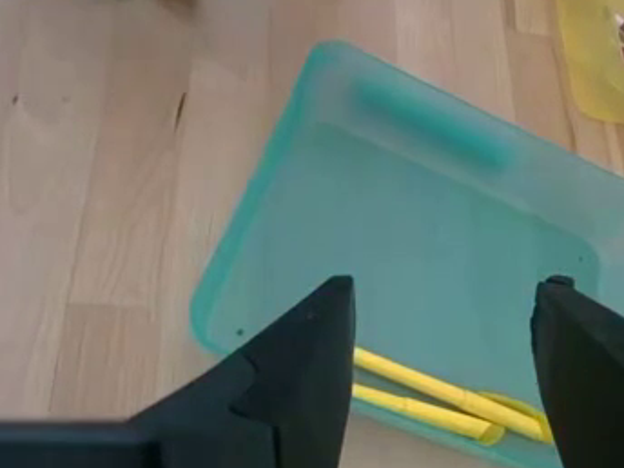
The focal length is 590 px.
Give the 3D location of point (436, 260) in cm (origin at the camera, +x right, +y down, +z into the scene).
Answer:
(8.0, 1.7, 37.0)

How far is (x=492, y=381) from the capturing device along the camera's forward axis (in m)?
0.349

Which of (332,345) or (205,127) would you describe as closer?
(332,345)

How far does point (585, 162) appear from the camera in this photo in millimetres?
353

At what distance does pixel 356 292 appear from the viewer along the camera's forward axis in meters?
0.352

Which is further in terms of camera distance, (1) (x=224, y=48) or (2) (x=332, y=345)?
(1) (x=224, y=48)

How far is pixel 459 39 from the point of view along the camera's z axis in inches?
17.37

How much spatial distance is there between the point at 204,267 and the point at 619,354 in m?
0.284

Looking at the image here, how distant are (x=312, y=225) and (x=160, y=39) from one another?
0.153m

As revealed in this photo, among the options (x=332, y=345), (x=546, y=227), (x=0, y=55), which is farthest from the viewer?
(x=546, y=227)

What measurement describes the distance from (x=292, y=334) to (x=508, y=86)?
40.9cm

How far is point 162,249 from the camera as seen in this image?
33.6 cm

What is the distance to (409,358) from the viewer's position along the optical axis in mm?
344

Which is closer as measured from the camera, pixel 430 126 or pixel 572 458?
pixel 572 458

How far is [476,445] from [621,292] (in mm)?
150

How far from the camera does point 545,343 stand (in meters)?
0.094

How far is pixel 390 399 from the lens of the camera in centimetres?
32.8

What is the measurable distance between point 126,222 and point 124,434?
1.029 feet

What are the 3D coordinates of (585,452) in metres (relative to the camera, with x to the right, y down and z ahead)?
(0.039, 0.031, 0.080)

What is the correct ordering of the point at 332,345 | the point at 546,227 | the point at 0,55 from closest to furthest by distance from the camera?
the point at 332,345 < the point at 0,55 < the point at 546,227

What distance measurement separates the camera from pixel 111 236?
0.332 metres

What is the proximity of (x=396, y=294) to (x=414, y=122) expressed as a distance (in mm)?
117

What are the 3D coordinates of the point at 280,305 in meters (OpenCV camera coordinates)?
(-0.017, 0.040, 0.339)
